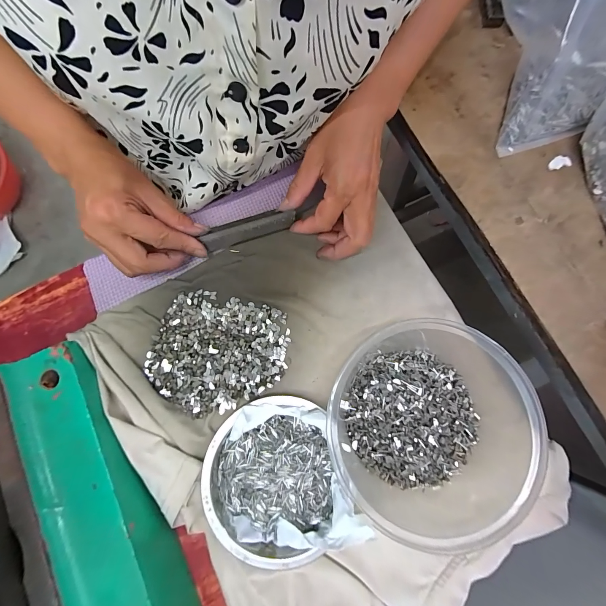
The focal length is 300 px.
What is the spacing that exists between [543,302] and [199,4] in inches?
12.47

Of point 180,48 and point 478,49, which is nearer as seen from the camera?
point 180,48

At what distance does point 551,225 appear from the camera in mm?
266

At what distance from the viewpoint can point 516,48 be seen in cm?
30.6

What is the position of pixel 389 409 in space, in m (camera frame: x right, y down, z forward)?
(0.070, 0.087, 0.241)

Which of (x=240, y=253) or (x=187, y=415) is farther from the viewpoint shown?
(x=240, y=253)

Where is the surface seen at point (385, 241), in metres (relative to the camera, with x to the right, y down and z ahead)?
(0.083, -0.062, 0.297)

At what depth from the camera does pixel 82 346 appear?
0.823ft

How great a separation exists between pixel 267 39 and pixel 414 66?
0.16m

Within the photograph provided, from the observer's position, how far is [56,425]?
0.23 meters

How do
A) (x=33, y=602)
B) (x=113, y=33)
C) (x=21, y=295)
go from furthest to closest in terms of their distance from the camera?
(x=21, y=295)
(x=33, y=602)
(x=113, y=33)

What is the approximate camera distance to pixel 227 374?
263 mm

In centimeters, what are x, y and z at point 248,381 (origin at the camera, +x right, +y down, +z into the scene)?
(-4.9, 7.0, 26.6)

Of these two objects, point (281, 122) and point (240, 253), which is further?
point (240, 253)

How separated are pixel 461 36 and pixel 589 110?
14.4 centimetres

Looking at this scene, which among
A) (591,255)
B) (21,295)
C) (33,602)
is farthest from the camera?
(21,295)

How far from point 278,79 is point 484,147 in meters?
0.21

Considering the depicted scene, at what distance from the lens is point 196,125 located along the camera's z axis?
0.21 meters

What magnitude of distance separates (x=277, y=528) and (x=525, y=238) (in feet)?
1.07

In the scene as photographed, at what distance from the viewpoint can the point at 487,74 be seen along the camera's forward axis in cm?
30.0

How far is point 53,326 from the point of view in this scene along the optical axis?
298 millimetres

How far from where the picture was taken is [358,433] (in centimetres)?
24.4

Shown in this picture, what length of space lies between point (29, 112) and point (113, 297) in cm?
16.6
